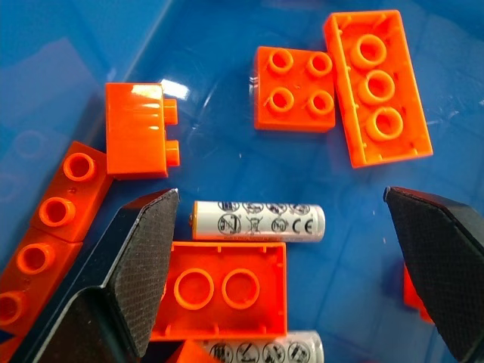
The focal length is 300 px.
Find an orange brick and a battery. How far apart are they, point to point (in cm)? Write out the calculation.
Orange brick: pixel (382, 113), depth ~ 11.8 cm
Battery: pixel (231, 221), depth ~ 10.4 cm
Difference across the image ~ 7.2 cm
Depth difference = 11.8 - 10.4 = 1.4 cm
Straight-line distance = sqrt(difference across the image**2 + depth difference**2) = sqrt(7.2**2 + 1.4**2) = 7.3 cm
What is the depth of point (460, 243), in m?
0.066
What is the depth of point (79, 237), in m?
0.101
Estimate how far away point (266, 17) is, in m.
0.137
